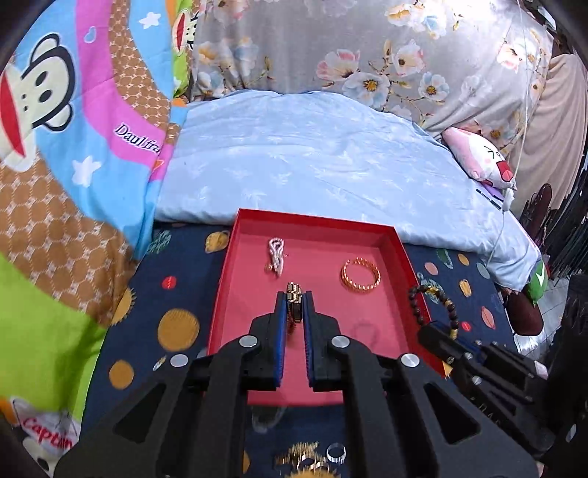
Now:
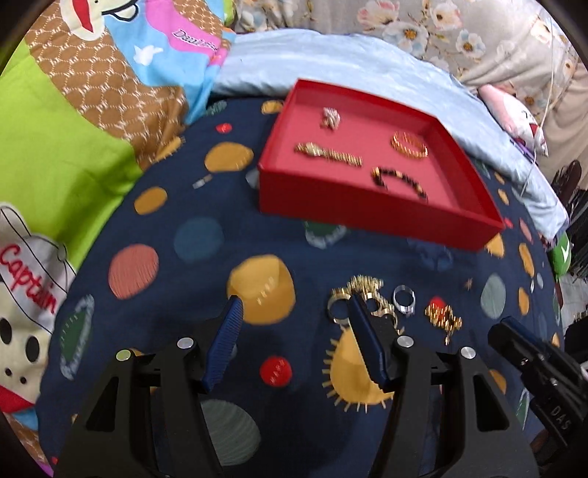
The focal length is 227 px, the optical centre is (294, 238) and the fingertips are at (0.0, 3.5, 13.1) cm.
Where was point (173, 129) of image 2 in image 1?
[122, 281]
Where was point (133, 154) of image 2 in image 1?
[92, 321]
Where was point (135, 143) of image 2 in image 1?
[91, 311]
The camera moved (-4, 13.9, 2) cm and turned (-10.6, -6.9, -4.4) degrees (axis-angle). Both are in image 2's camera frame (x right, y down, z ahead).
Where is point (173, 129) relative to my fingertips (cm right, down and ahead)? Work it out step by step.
Same point in image 1: (122, 281)
Lens distortion: too large to triangulate
Estimated depth ≈ 24.4 cm
Right of the camera ≈ -16.0 cm
Down from the camera ≈ -14.5 cm
From the fingertips = (right, down, depth) - fingertips = (-16.0, -14.5, 24.4) - (0.0, 3.5, 13.1) = (-16.0, -18.0, 11.3) cm
Between the fingers? no
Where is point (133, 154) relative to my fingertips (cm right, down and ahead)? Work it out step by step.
Same point in image 1: (92, 321)
Lens distortion: too large to triangulate
Estimated depth ≈ 19.5 cm
Right of the camera ≈ -18.2 cm
Down from the camera ≈ -9.5 cm
From the fingertips = (right, down, depth) - fingertips = (-18.2, -9.5, 19.5) - (0.0, 3.5, 13.1) = (-18.2, -13.0, 6.4) cm
Between the fingers? no
